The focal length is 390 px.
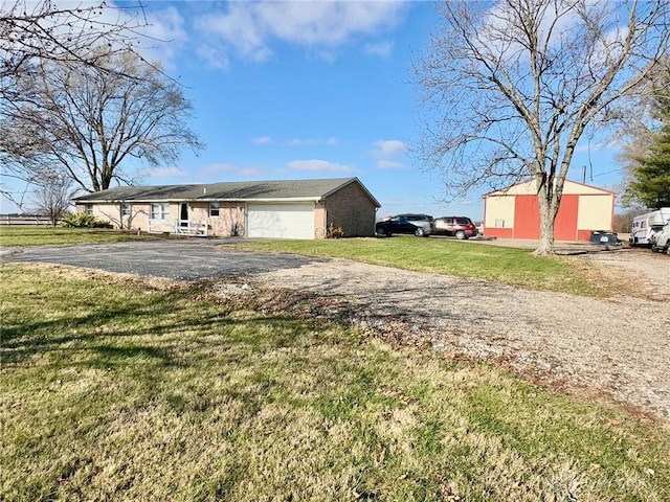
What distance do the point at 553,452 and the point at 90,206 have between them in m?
38.7

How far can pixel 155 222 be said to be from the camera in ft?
97.2

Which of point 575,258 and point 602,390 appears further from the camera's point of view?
point 575,258

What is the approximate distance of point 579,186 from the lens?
31672 mm

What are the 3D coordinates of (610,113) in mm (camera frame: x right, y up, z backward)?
(10063, 5022, -14195)

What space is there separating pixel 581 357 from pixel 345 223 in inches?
842

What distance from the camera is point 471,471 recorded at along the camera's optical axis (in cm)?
234

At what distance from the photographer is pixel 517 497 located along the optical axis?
7.03 feet

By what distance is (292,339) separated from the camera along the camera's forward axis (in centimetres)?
463

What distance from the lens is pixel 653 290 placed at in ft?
28.9

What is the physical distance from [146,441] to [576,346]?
15.2 ft

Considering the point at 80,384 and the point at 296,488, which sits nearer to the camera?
the point at 296,488

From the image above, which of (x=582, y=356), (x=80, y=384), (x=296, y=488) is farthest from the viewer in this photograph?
(x=582, y=356)

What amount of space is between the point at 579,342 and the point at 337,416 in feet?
11.7

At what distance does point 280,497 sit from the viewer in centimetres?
207

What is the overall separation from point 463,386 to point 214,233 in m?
25.3

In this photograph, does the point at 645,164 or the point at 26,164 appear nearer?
the point at 26,164

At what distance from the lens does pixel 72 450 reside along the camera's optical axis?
94.5 inches

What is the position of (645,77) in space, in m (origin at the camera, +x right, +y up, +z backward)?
(10.58, 5.91, -13.27)

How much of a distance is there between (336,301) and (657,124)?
27.6m

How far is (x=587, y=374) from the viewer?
3.84m

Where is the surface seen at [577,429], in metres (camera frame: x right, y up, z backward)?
(1.76, -1.30, -2.82)

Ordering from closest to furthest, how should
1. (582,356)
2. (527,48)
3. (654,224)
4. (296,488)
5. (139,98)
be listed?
1. (296,488)
2. (582,356)
3. (527,48)
4. (654,224)
5. (139,98)
